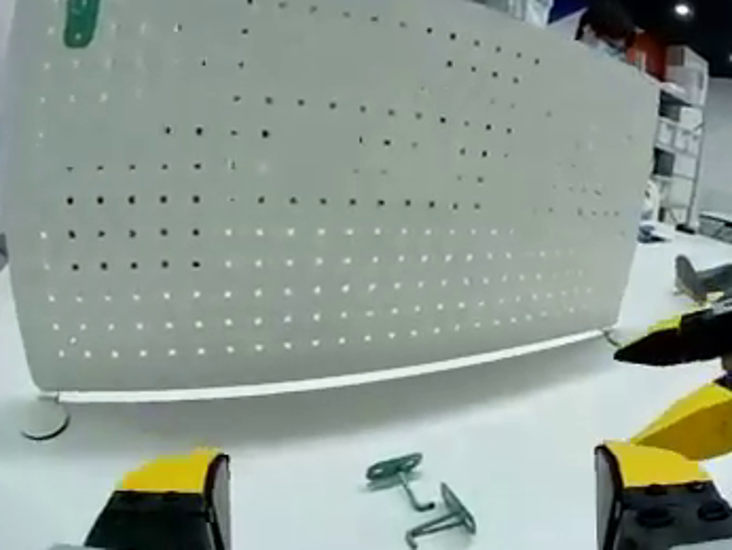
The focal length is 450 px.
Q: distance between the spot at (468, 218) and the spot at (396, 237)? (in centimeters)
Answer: 7.7 centimeters
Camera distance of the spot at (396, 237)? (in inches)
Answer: 15.7 inches
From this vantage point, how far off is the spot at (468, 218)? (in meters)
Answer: 0.420 meters
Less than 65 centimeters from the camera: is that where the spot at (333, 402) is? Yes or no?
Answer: Yes
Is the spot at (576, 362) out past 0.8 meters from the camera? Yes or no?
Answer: No
